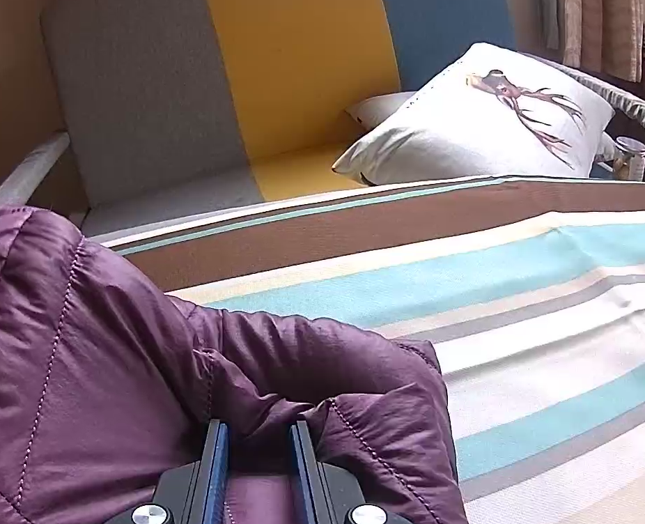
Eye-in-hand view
<question>Out of the white cushion at (480,116) and the sofa at (147,95), which one is the farther away?
(A) the white cushion (B) the sofa</question>
<answer>(B) the sofa</answer>
<question>What's nearer the camera in this picture, the spot at (178,239) or the bed at (607,352)?
(A) the spot at (178,239) (B) the bed at (607,352)</question>
<answer>(B) the bed at (607,352)</answer>
<question>Tell me how far into the scene the spot at (527,52) sits, measured from the camera.
(A) 122 cm (B) 202 cm</question>
<answer>(A) 122 cm</answer>
<question>Tell me the distance from the camera to the spot at (244,223).
(A) 16 cm (B) 30 cm</question>
<answer>(B) 30 cm</answer>
